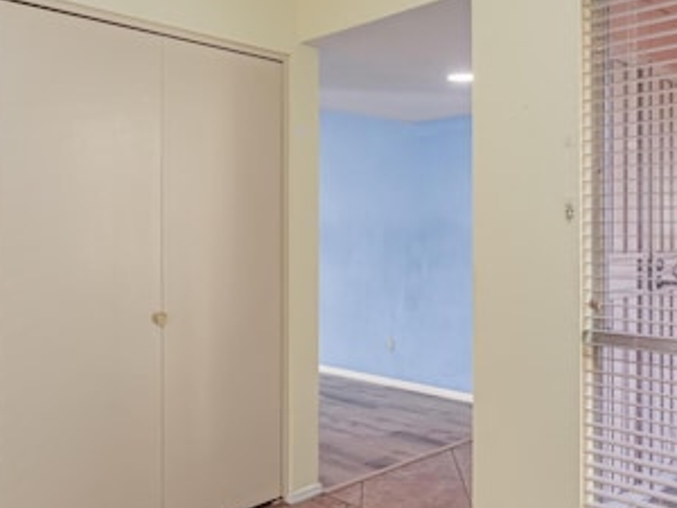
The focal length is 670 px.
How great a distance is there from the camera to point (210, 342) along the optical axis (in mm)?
3047

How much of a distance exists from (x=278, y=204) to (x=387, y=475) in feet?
5.15

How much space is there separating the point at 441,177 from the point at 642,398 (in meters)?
3.52

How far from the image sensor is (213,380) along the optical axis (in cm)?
306

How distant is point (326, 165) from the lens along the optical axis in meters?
6.52

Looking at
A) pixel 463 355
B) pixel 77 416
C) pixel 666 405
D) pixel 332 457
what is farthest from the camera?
pixel 463 355

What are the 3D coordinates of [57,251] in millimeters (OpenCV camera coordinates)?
(-1021, -11, 2594)

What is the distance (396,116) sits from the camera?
5.44 meters

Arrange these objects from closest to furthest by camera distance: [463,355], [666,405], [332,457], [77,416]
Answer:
[666,405] < [77,416] < [332,457] < [463,355]

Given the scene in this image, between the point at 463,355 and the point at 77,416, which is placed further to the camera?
the point at 463,355

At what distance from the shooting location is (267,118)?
126 inches

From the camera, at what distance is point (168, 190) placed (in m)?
2.87

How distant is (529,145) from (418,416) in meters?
2.98

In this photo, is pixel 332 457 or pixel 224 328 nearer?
pixel 224 328

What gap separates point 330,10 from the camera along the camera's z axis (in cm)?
310

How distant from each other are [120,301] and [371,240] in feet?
11.8

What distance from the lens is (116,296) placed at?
9.02 ft

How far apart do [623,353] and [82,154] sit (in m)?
2.10

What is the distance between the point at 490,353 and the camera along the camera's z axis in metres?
2.46

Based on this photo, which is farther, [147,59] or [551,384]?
[147,59]

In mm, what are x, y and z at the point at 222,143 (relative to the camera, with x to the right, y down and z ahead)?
(-501, -491, 3034)

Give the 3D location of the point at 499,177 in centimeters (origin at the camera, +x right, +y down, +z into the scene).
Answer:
(60, -28, 242)

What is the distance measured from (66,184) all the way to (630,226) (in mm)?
2032
